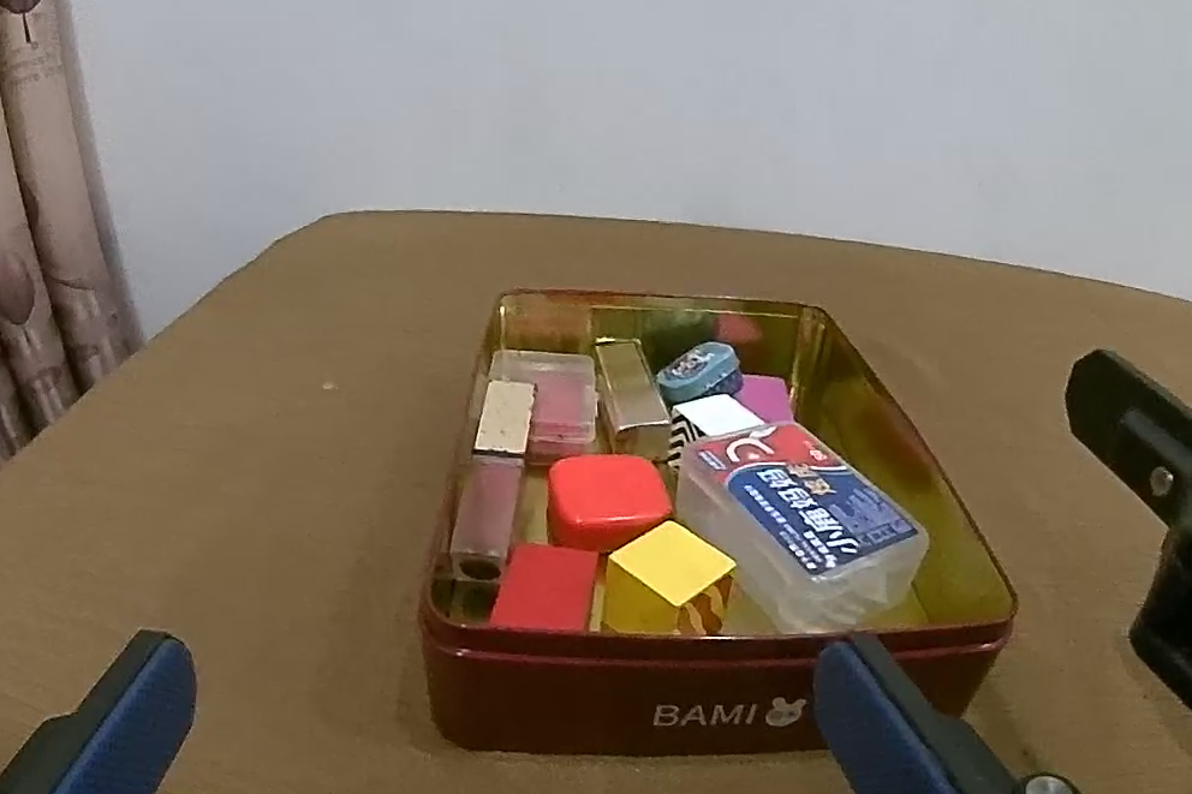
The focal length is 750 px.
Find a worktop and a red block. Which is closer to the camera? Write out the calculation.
Worktop: at (268, 519), depth ≈ 31.0 cm
Red block: at (544, 587), depth ≈ 23.7 cm
Compare the depths: 23.7 < 31.0
Closer to the camera: red block
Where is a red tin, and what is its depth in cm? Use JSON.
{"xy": [714, 708], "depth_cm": 18.4}
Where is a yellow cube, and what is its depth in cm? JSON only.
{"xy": [672, 568], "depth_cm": 22.4}
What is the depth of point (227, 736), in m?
0.215
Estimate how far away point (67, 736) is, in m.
0.072
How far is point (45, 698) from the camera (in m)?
0.219
